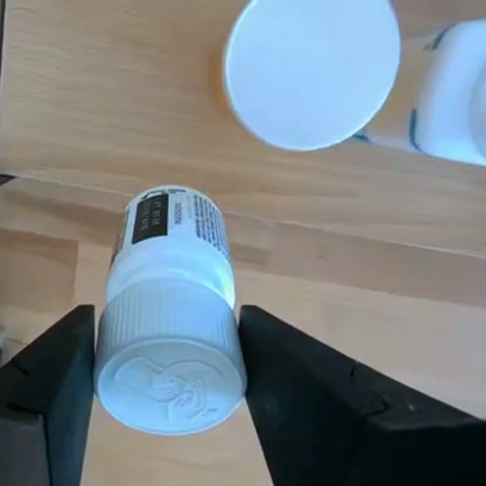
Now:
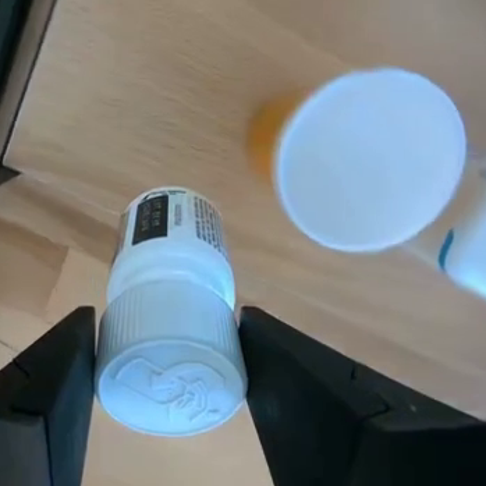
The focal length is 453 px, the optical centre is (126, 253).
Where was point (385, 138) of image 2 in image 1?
[314, 32]
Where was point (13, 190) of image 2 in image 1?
[15, 198]
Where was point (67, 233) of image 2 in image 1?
[73, 228]
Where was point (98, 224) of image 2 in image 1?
[101, 213]
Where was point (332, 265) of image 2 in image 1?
[323, 185]
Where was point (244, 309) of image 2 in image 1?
on the gripper
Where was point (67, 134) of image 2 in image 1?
[45, 128]
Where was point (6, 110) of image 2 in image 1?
out of view
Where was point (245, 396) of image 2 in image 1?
on the gripper
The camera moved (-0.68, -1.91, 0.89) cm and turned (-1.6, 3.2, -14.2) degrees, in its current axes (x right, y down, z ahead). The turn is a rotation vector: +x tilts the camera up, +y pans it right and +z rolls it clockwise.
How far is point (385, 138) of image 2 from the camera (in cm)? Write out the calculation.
In image 1: (314, 32)
Lens distortion: small
Corrected for the turn = (314, 32) rotated by (1.6, -3.2, 14.2) degrees = (336, 71)
Shift in y = 71 - 138 = -67 px
Pixels from centre = 71 - 253 = -182 px
Depth = (focal length * move down - pixels from centre * move ahead) / shift = (453 * (-1.91) - (-182) * 0.89) / (-67) = (-865.23 - (-161.98)) / (-67) = -703.25 / (-67) = 10.5 cm
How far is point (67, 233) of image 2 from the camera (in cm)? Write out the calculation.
In image 1: (73, 228)
Lens distortion: small
Corrected for the turn = (73, 228) rotated by (1.6, -3.2, 14.2) degrees = (57, 200)
Shift in y = 200 - 233 = -33 px
Pixels from centre = 200 - 253 = -53 px
Depth = (focal length * move down - pixels from centre * move ahead) / shift = (453 * (-1.91) - (-53) * 0.89) / (-33) = (-865.23 - (-47.17)) / (-33) = -818.06 / (-33) = 24.8 cm
